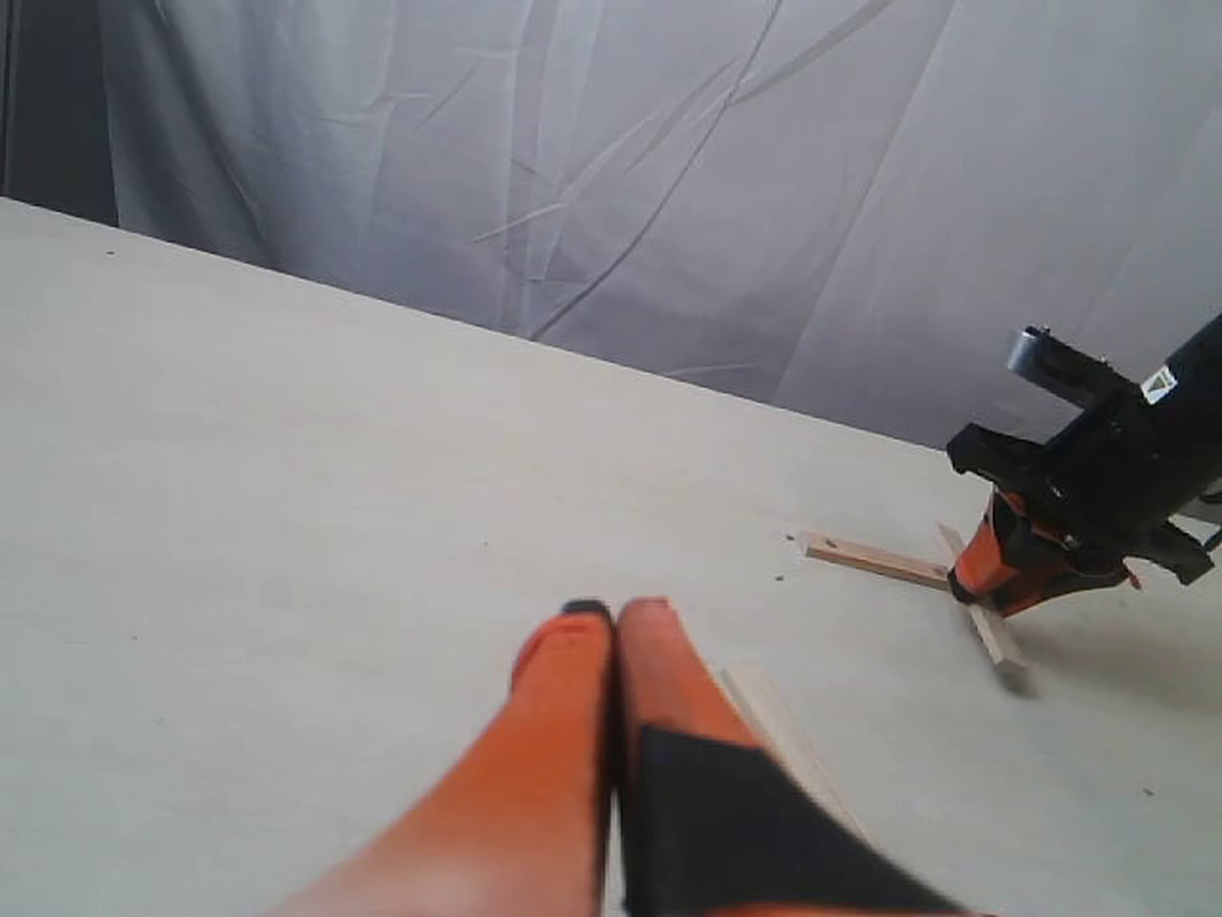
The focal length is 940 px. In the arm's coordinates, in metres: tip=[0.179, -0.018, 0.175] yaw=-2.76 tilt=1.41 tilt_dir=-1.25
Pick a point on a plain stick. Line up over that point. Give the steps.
Plain stick: pixel (783, 734)
Going straight down, the gripper lands: below the image
Gap right in the image: about 0.157 m
Gap up in the image: about 0.203 m
Image right, in the arm's axes = (cos(yaw), sin(yaw)) = (cos(-2.76), sin(-2.76)) = (-0.928, -0.372)
Image up, in the arm's axes = (-sin(yaw), cos(yaw)) = (0.372, -0.928)
Move = gap right * image right + gap up * image up = 0.157 * (-0.928, -0.372) + 0.203 * (0.372, -0.928) = (-0.070, -0.247) m
Goal = tip + move = (0.179, -0.018) + (-0.070, -0.247) = (0.109, -0.265) m
Distance to move = sqrt((-0.070)^2 + (-0.247)^2) = 0.257 m
Lined up before moving (within 0.02 m)? 0.257 >= 0.02, so no
